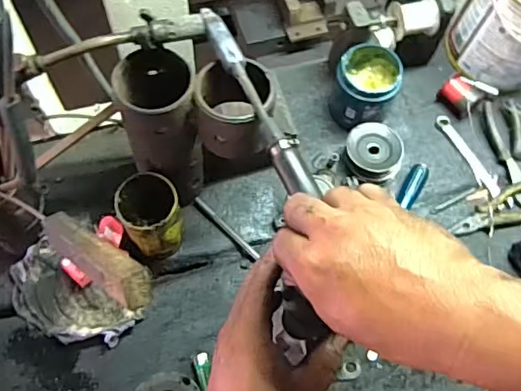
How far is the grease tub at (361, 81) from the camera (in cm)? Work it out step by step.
Opposite edges: (365, 43), (365, 122)
Real size across the view ≈ 12.0 cm
Apparent size = 122 - 43 = 79 px
Focal length ≈ 540 px
Distance from the camera = focal length × real size / apparent size = 540 × 12.0 / 79 = 82.0 cm
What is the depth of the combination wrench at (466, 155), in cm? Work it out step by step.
Opposite edges: (437, 116), (498, 195)
Real size across the view ≈ 15.2 cm
Apparent size = √((498 - 437)² + (195 - 116)²) = 100 px
Distance from the camera = focal length × real size / apparent size = 540 × 15.2 / 100 = 82.1 cm
